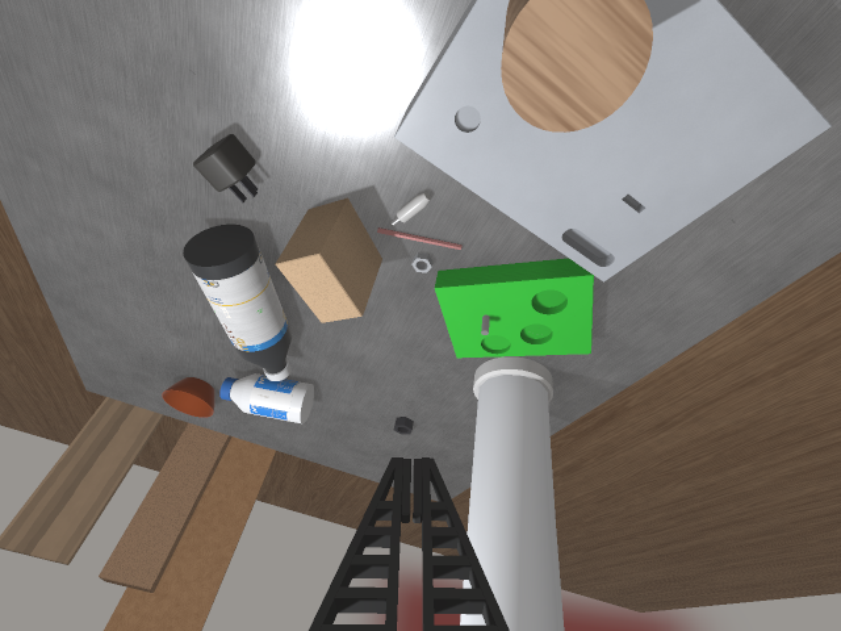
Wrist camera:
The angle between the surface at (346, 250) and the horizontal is 90 deg.
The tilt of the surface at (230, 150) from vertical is 2 deg.
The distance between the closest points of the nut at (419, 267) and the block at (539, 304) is 1.0 centimetres.
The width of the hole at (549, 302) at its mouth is 3.0 centimetres.
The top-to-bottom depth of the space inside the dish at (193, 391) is 2.9 centimetres.
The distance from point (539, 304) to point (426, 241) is 11.7 centimetres.
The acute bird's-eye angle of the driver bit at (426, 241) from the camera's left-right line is 7 deg.
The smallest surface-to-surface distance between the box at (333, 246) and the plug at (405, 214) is 2.7 centimetres.
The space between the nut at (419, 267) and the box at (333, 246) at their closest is 2.9 centimetres.
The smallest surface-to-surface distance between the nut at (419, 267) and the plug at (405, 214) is 3.5 centimetres.
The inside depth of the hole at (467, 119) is 0.3 centimetres.
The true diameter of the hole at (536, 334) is 3.0 centimetres.
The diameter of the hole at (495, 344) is 2.9 centimetres.
